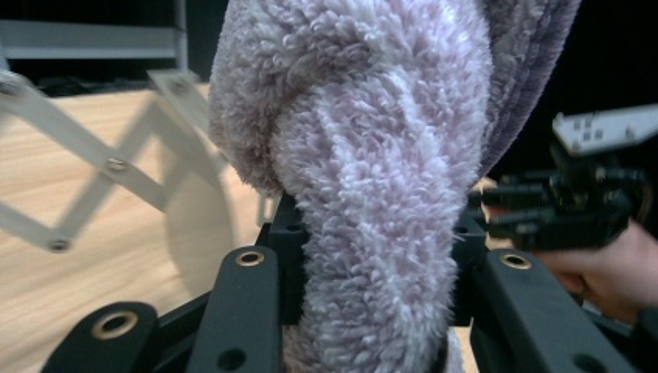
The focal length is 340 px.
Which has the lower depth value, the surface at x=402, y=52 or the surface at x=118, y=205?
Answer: surface at x=402, y=52
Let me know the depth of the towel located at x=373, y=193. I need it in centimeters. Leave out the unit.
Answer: 6.8
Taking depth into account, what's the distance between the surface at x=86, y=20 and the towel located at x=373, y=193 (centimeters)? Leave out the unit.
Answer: 194.4
